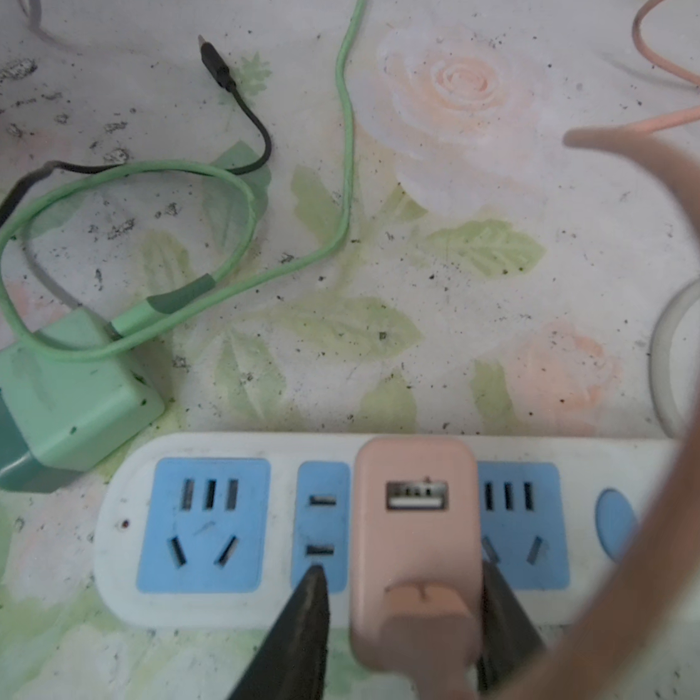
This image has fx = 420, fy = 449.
<question>Which sideways error, left or right from the camera's view, does the gripper have when the strip @ column 117, row 573 is the reference?</question>
<answer>right</answer>
<question>Would a left-to-right scan of this photo reach the pink plug @ column 416, row 535 before the strip @ column 117, row 573?</question>
<answer>no</answer>
